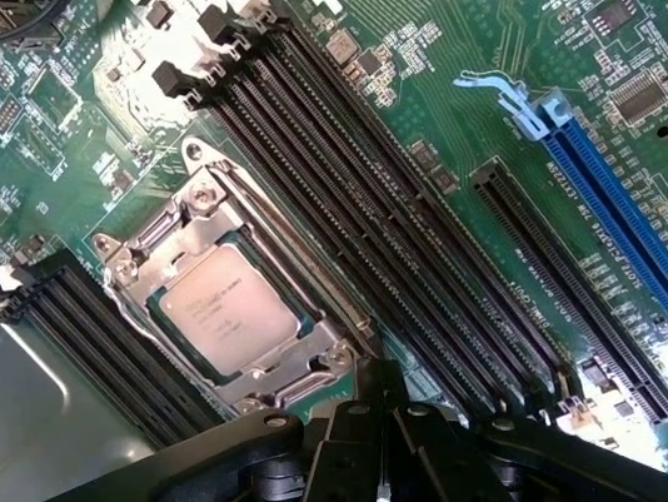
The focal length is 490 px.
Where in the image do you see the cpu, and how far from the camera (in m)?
(229, 311), 0.170 m

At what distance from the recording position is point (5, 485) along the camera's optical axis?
0.179 metres

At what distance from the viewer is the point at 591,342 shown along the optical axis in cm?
14.8

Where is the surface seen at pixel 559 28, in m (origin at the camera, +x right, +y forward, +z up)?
(0.056, 0.119, 0.055)

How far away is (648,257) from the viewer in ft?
0.408

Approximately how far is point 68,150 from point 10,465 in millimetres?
118

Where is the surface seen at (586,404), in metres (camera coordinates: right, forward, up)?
(0.074, 0.144, -0.045)

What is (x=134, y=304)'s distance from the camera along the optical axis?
18.5 centimetres

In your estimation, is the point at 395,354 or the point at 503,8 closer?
the point at 503,8

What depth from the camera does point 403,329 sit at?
0.524ft

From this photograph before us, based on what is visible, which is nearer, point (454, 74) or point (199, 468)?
point (199, 468)

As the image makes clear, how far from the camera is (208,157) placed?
0.158 meters

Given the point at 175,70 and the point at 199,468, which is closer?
the point at 199,468

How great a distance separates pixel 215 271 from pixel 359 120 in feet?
0.229

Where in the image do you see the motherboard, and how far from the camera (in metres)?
(463,147), 0.137 metres

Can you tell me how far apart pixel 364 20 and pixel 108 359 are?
163mm

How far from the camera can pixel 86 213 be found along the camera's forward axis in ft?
0.596

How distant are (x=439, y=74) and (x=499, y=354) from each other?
0.086m

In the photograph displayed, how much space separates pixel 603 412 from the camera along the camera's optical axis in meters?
0.156
